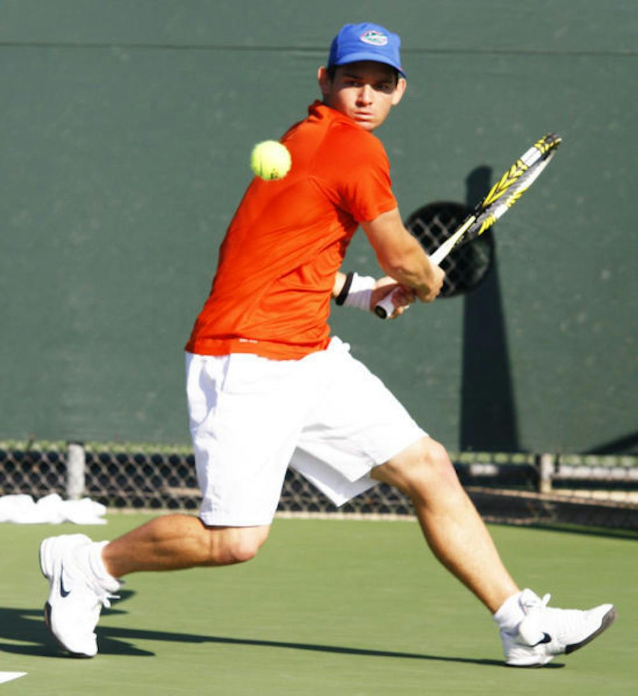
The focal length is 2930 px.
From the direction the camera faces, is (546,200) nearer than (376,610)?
No

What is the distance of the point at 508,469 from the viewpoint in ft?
43.3

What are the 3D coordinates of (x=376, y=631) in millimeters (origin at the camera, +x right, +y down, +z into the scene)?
(159, 784, 8086)

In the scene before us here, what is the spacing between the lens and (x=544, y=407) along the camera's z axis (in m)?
12.7

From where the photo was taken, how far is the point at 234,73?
12719 millimetres

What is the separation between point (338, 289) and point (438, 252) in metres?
0.30

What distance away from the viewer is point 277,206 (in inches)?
275

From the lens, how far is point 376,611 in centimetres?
873

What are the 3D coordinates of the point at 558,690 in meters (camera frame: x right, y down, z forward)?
(0.54, 0.77, 6.62)

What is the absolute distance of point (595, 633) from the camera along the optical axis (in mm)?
7090

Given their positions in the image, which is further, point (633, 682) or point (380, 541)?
point (380, 541)

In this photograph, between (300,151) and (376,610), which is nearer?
(300,151)

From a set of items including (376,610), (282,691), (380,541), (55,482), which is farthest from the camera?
(55,482)

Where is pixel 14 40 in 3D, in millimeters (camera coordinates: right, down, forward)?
(-1329, -1344, 12797)

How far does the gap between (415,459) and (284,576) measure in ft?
9.19

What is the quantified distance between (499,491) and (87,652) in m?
6.41

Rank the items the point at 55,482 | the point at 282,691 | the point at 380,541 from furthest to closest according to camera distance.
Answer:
the point at 55,482
the point at 380,541
the point at 282,691

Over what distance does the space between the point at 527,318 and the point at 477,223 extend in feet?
14.4

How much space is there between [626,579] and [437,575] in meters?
0.65

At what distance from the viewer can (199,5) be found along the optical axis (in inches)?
500

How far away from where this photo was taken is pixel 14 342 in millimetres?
12898

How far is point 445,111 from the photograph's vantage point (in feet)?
41.8

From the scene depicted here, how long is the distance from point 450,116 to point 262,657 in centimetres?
576
